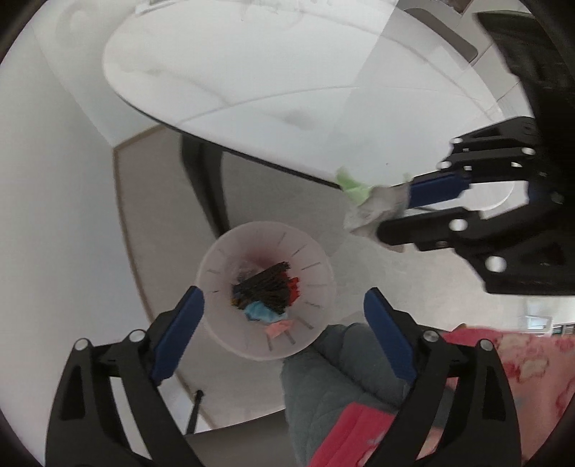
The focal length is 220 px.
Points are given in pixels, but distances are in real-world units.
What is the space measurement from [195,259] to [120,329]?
1.472 ft

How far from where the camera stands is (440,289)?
3.192ft

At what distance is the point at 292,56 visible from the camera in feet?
0.74

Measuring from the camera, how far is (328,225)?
0.97m

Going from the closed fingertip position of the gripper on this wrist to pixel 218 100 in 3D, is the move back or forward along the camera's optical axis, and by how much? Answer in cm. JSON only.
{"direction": "forward", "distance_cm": 5.7}

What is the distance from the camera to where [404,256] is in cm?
98.5

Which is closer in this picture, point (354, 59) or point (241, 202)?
point (354, 59)

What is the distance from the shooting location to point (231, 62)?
0.21 m

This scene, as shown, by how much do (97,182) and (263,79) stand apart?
0.99 meters

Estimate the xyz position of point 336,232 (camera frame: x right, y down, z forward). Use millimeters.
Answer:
(238, -7, 966)

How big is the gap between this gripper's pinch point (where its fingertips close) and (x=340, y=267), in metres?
0.85

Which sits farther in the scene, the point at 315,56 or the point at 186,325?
the point at 315,56

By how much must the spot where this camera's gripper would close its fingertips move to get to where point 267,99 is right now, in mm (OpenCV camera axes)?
(-15, -173, 66)

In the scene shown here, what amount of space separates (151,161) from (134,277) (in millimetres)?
581

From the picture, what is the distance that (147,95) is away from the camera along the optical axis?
0.584 ft

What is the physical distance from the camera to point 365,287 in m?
0.93

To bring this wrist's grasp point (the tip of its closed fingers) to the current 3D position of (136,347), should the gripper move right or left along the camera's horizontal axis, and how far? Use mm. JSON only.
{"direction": "left", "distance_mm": 56}

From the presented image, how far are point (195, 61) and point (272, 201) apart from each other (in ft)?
2.50

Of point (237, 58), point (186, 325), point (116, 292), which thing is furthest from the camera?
point (116, 292)

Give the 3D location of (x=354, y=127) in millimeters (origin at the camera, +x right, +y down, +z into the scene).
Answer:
(75, -112, 203)

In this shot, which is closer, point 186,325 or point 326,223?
point 186,325

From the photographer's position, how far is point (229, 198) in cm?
93.3

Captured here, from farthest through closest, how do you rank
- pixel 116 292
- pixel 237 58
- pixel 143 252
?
pixel 143 252, pixel 116 292, pixel 237 58

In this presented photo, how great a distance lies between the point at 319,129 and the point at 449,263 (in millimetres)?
1267

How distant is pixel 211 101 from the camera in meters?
0.19

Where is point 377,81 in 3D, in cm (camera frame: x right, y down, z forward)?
(13.5, -21.9, 23.8)

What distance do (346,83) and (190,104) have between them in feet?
0.62
